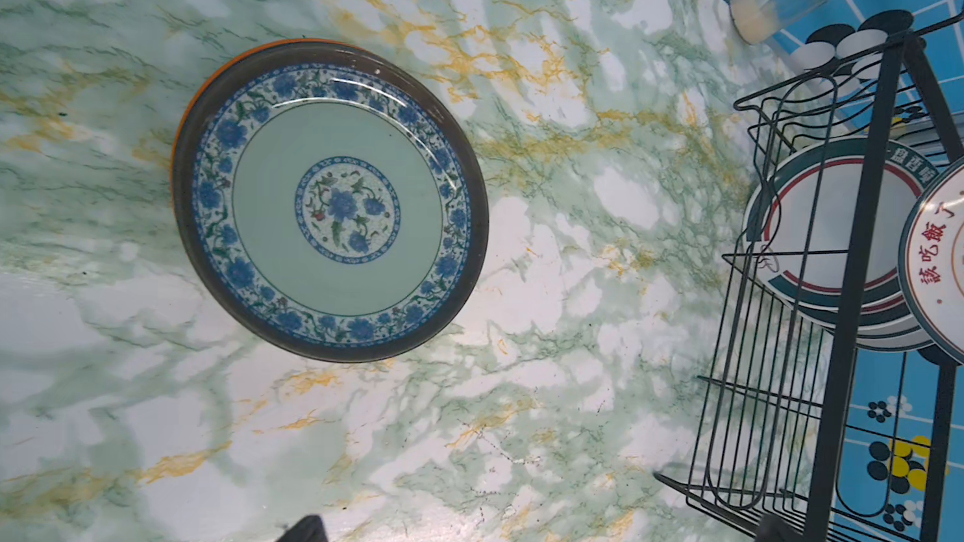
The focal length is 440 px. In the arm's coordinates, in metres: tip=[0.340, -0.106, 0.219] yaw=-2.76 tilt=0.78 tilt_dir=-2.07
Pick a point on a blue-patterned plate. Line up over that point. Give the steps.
Blue-patterned plate: at (328, 203)
Where the gripper would land: (323, 384)
Offset right in the picture: about -0.004 m
Offset up in the picture: about 0.094 m
Picture right, in the arm's axes = (cos(yaw), sin(yaw)) = (cos(-2.76), sin(-2.76)) = (-0.928, -0.372)
Picture up, in the arm's axes = (-sin(yaw), cos(yaw)) = (0.372, -0.928)
Move = offset right * picture right + offset up * picture up = -0.004 * (-0.928, -0.372) + 0.094 * (0.372, -0.928) = (0.039, -0.086) m
New position = tip + move = (0.340, -0.106) + (0.039, -0.086) = (0.379, -0.192) m
Length of the move = sqrt(0.039^2 + (-0.086)^2) = 0.094 m
Lined up before the move (within 0.02 m)? 0.094 >= 0.02, so no
